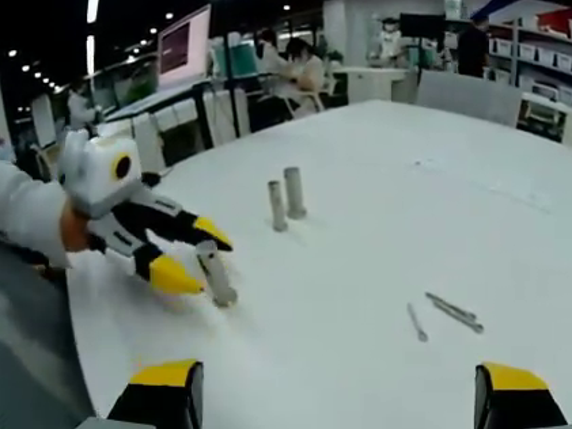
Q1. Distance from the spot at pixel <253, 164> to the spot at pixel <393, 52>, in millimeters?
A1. 4551 mm.

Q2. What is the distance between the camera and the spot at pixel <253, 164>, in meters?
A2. 0.572 m.

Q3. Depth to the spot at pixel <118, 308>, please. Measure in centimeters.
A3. 27.0 cm.

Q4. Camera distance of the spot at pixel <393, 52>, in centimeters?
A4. 390.7 cm.

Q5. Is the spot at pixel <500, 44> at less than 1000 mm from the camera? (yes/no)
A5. No.

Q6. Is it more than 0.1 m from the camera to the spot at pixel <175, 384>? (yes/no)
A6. No.

